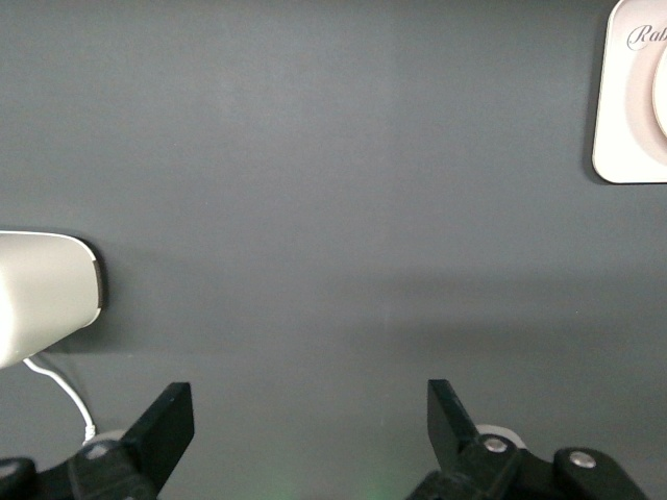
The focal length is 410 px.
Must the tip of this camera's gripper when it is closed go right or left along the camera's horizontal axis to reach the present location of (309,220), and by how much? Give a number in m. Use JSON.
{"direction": "left", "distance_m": 0.027}

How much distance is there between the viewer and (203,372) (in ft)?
1.969

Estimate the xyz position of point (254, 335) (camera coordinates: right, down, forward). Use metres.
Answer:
(-0.119, 0.118, 0.584)

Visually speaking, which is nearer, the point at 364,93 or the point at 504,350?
the point at 364,93

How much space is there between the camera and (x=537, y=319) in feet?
1.834

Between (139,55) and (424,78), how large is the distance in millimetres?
365

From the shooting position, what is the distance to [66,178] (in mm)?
550

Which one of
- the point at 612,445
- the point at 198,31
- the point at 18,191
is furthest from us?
the point at 612,445

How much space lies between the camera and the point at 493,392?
23.01 inches

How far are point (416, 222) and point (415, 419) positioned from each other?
295 mm

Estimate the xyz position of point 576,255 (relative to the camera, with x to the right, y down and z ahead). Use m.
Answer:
(0.323, 0.002, 0.539)

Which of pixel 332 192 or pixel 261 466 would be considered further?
pixel 261 466

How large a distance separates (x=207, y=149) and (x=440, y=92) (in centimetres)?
30.9

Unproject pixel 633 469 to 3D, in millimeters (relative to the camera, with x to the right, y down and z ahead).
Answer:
(442, 321, 599)

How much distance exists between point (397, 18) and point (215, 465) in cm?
69.1

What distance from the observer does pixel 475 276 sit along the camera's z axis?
0.551m

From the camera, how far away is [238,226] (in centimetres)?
55.2

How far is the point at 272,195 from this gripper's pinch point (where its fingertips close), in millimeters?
410

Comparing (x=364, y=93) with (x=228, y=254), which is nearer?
(x=364, y=93)

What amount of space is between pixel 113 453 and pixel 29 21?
2.059ft

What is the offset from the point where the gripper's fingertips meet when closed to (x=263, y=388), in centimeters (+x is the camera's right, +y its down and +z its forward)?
(-9.9, 13.7, 43.7)

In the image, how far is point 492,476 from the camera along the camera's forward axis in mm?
93

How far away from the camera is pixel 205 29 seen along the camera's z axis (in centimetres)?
50.3

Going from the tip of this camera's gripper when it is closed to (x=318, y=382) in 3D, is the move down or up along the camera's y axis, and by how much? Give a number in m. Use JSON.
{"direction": "down", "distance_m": 0.127}

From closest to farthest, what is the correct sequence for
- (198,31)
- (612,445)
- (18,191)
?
(198,31) < (18,191) < (612,445)

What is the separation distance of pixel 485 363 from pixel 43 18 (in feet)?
2.439

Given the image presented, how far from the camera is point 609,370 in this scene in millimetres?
569
